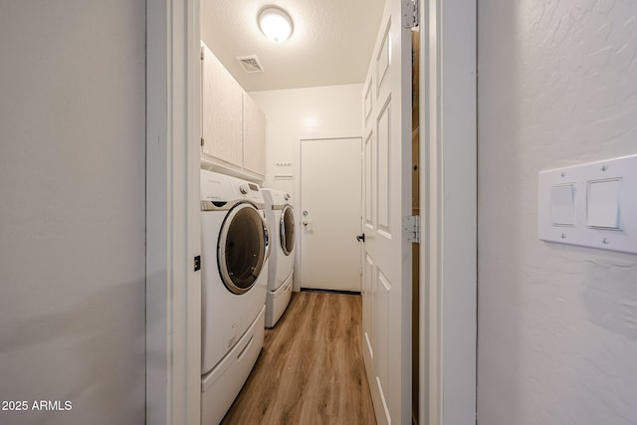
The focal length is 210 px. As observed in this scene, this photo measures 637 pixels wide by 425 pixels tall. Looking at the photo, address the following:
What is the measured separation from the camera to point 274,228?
1808 mm

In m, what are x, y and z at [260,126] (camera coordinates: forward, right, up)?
(2.38, -0.66, 0.97)

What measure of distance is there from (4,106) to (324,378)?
161 cm

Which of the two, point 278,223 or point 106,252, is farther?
point 278,223

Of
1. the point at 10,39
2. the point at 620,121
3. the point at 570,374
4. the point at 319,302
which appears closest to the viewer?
the point at 620,121

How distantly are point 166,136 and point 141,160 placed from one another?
107 millimetres

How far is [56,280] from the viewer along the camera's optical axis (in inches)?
18.1

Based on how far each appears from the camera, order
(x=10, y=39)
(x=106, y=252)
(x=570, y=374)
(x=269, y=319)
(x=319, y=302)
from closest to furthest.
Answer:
(x=570, y=374) < (x=10, y=39) < (x=106, y=252) < (x=269, y=319) < (x=319, y=302)

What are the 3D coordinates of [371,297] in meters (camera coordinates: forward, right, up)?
(1.16, 0.29, -0.47)

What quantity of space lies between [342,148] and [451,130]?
2026 millimetres

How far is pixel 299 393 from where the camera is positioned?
1.17 meters

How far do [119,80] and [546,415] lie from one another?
1216mm

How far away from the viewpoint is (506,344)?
0.45 metres

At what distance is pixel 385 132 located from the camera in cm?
90

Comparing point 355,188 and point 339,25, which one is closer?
point 339,25

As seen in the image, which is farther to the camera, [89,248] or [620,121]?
[89,248]

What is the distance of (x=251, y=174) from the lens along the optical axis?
224 centimetres

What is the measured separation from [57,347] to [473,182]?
3.42ft

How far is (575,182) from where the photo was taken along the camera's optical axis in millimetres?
310

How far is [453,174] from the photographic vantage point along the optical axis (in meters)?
0.54

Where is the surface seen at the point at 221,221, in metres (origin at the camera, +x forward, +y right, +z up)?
(0.96, -0.44, -0.04)

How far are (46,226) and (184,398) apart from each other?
0.64 metres

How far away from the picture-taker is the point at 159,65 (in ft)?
2.14
